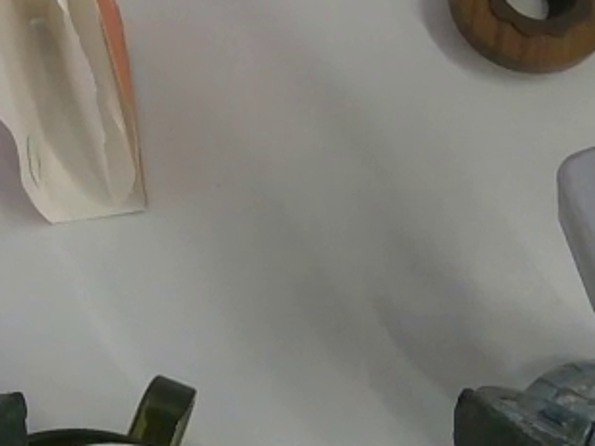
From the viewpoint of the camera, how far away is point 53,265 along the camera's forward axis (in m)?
0.41

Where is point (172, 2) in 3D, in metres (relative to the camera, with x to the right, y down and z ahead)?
(-0.074, -0.129, 0.461)

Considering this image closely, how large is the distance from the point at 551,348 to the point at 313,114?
188mm

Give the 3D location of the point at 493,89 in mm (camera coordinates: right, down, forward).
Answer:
(114, -76, 461)

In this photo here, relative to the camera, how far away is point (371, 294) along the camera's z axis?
422mm

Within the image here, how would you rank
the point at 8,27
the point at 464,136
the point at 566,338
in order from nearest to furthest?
the point at 8,27 → the point at 566,338 → the point at 464,136

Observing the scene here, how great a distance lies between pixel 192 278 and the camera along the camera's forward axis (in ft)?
1.37

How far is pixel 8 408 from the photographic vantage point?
0.432 feet

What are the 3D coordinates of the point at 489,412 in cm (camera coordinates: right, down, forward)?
(3.3, 3.3, 12.9)

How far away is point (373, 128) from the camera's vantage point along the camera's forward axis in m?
0.45

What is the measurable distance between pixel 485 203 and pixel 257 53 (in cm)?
15.8

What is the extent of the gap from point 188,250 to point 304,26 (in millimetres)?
151

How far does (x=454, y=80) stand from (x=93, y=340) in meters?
0.26

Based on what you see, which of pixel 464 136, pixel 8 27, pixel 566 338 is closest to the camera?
pixel 8 27

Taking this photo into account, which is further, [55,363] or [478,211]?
[478,211]

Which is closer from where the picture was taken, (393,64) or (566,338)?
(566,338)

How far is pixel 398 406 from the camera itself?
406 millimetres

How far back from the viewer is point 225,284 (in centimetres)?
41.7

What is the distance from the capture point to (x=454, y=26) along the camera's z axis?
0.47 metres

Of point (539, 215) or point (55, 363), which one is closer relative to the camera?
point (55, 363)

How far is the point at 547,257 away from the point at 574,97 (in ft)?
0.32

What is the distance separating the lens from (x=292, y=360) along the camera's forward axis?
0.41m

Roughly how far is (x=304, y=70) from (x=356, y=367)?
0.18 meters
